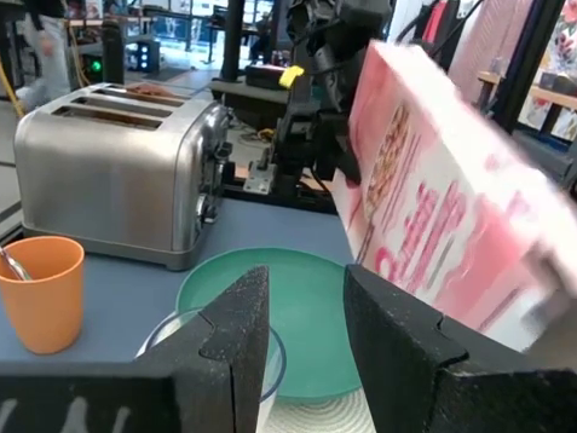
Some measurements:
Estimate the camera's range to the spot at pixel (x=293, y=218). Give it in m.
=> I'd estimate 0.750 m.
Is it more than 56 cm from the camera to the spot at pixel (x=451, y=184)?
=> no
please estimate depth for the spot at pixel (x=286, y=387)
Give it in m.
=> It's roughly 0.392 m from the lens.
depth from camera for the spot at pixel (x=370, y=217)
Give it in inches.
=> Depth: 15.0 in.
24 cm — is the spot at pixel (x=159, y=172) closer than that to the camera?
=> no
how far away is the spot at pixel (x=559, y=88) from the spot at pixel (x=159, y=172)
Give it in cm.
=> That's roughly 268.2 cm.
